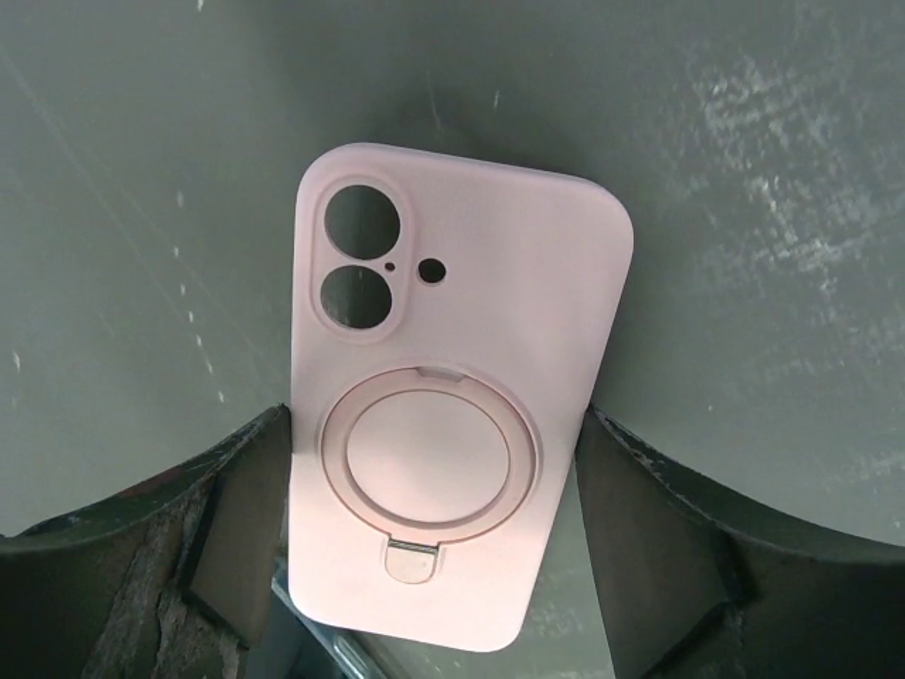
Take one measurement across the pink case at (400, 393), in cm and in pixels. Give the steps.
Physical size: about 7.3 cm
Opposite edges: (291, 375), (580, 423)
Size in the image = sqrt((580 - 291)^2 + (423 - 375)^2) = 293 px
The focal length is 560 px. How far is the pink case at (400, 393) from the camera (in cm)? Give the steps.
Depth = focal length * physical size / size in the image = 560 * 7.3 / 293 = 14.0 cm
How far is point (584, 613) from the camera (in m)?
0.18
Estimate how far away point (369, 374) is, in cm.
13.6
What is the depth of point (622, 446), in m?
0.11
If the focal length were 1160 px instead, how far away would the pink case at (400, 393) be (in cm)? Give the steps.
Depth = focal length * physical size / size in the image = 1160 * 7.3 / 293 = 28.9 cm
